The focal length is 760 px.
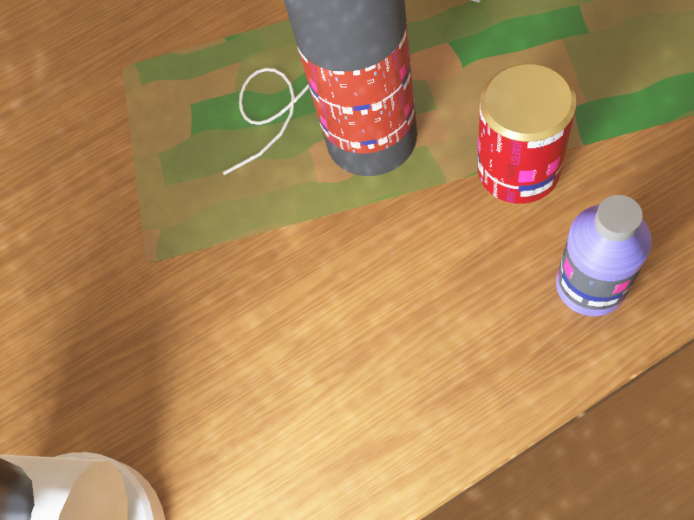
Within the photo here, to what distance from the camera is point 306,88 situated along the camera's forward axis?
29.95 inches

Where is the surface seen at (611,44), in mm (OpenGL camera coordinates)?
(256, 209, -736)

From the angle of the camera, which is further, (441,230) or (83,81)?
(83,81)

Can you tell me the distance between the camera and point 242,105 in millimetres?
765

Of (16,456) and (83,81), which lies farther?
(83,81)

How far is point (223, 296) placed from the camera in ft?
2.237

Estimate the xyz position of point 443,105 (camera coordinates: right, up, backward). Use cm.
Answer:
(9.4, 15.0, -73.3)

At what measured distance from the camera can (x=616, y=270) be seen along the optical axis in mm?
547

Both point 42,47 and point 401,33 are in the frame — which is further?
point 42,47

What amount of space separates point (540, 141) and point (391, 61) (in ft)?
0.428

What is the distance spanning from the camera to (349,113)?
621mm

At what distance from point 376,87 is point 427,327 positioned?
204mm

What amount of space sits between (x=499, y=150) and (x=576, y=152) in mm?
122

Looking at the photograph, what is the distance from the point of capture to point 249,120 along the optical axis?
75.4 cm

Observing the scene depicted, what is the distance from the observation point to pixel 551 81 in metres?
0.597

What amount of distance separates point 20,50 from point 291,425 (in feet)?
1.743

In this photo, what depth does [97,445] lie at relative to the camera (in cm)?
64.1

